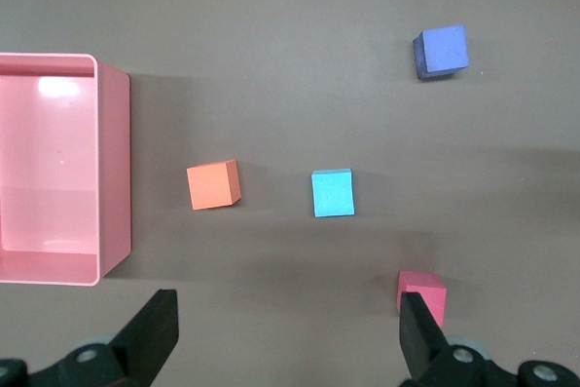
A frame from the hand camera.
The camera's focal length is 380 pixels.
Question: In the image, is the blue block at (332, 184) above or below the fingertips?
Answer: above

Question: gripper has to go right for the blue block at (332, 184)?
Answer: yes

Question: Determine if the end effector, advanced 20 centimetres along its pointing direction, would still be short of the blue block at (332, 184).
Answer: yes

